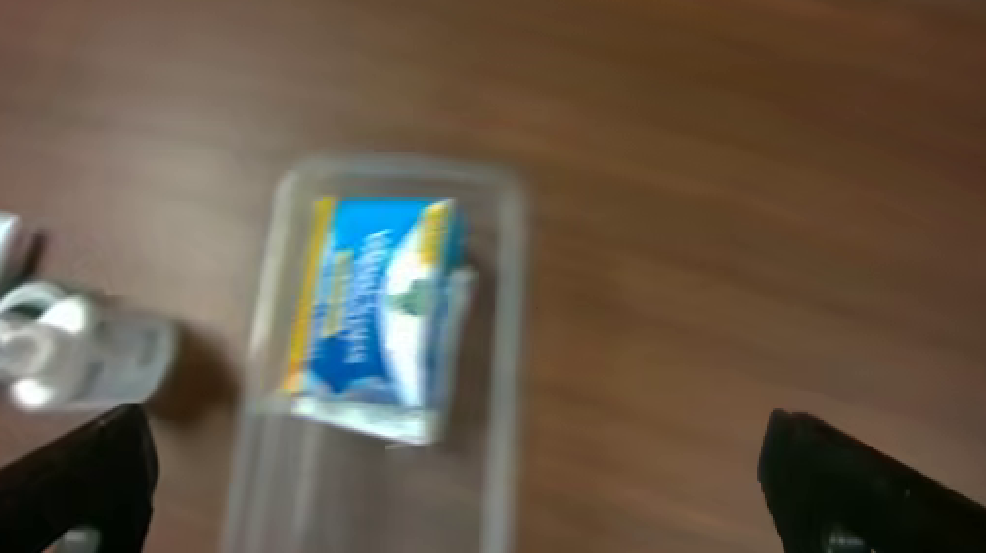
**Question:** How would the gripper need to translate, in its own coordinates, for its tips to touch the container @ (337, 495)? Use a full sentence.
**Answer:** I can touch the container @ (337, 495) with my fingertips by moving 8.5 cm to the left, 25.3 cm down and 20.8 cm forward.

